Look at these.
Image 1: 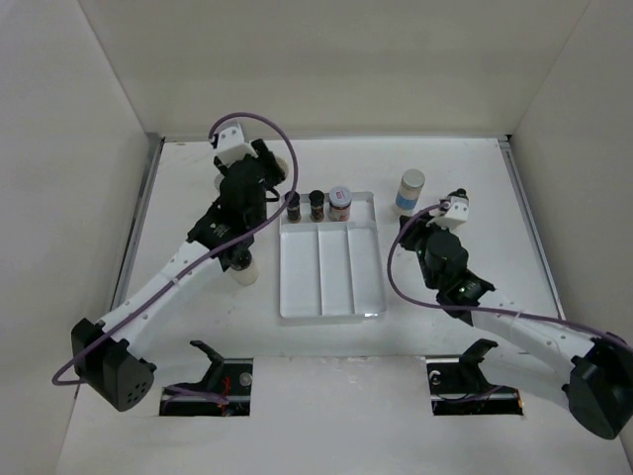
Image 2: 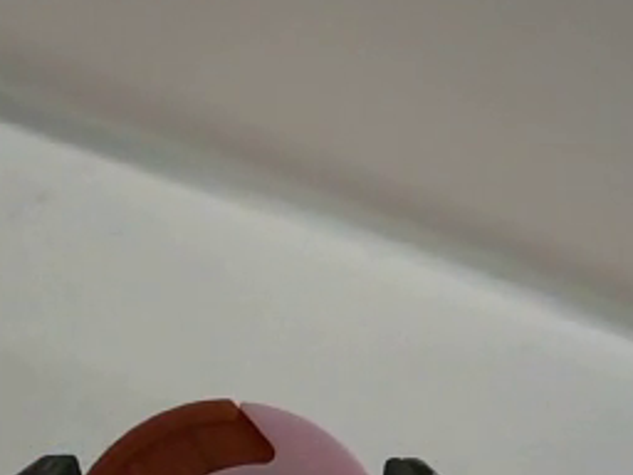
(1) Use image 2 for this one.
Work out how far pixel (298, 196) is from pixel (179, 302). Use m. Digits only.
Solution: 0.130
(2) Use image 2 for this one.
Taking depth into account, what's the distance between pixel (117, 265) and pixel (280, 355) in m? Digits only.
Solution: 0.107
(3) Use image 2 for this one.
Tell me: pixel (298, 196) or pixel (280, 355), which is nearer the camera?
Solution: pixel (280, 355)
